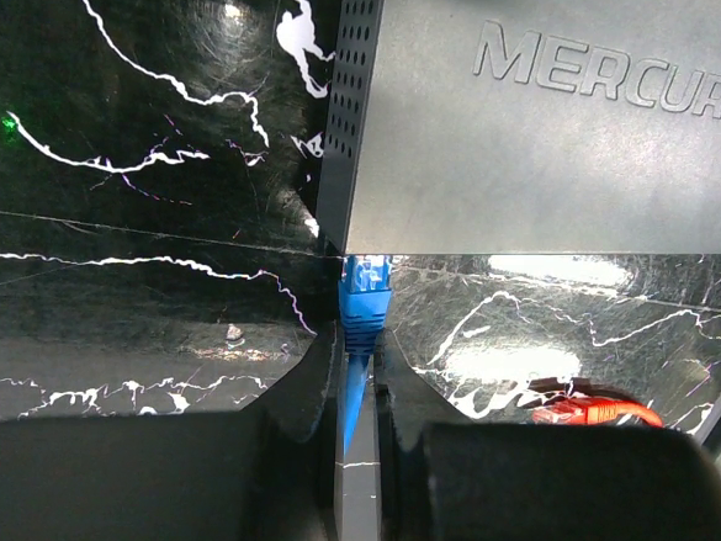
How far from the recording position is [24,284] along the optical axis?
4.59 inches

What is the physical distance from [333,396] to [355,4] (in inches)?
3.33

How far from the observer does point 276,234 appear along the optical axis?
13.4cm

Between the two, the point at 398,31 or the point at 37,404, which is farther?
the point at 37,404

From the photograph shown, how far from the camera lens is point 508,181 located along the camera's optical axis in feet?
0.405

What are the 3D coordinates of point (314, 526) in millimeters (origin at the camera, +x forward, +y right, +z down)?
(67, -6, 36)

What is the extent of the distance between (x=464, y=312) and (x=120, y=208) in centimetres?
11.5

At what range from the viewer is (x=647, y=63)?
123 mm

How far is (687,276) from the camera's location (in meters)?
0.213

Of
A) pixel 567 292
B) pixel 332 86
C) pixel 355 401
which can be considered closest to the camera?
pixel 332 86

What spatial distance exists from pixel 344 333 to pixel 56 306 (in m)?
0.074

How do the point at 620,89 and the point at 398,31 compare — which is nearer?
the point at 398,31

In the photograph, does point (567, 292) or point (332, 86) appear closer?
point (332, 86)

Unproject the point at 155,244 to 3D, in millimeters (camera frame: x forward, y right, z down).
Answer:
(124, -53, -7)

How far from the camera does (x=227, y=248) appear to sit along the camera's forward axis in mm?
131

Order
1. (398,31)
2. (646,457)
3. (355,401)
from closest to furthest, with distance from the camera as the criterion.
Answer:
1. (646,457)
2. (398,31)
3. (355,401)

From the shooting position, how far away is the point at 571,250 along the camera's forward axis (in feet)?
0.469

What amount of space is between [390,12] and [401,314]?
95 mm

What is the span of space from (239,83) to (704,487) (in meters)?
0.114

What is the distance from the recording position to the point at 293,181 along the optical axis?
13.0 cm

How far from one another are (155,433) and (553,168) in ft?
0.395

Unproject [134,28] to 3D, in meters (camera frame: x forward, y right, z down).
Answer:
(0.102, -0.048, -0.051)

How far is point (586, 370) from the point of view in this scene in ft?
0.712
